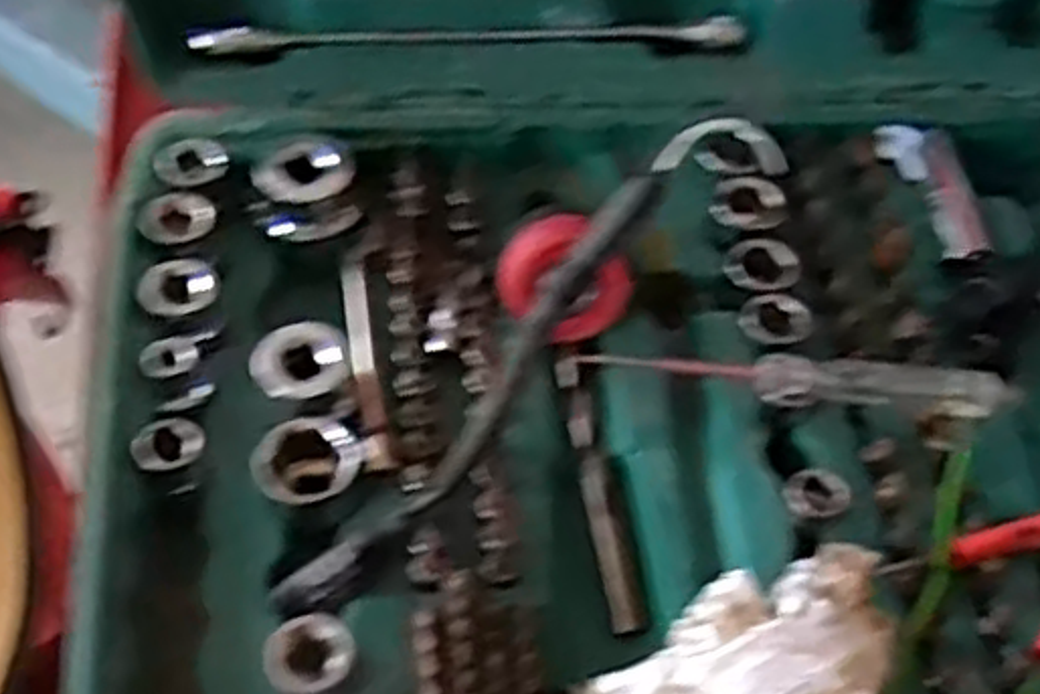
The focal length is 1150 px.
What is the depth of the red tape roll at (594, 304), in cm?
40.5
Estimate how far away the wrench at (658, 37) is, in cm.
46.3
